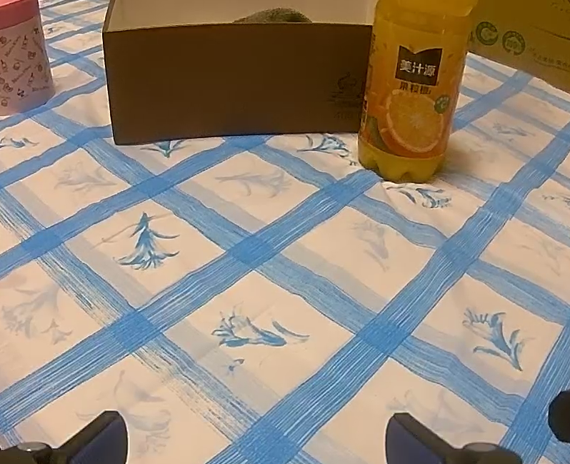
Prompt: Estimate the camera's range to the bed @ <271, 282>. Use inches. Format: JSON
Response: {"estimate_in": 14.3}

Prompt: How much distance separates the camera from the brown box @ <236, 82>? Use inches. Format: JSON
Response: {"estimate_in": 19.0}

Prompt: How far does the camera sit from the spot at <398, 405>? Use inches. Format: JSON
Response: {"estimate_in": 11.4}

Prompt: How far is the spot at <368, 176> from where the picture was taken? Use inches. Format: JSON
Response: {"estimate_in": 19.1}

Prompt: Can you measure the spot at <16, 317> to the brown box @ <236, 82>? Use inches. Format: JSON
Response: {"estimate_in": 11.3}

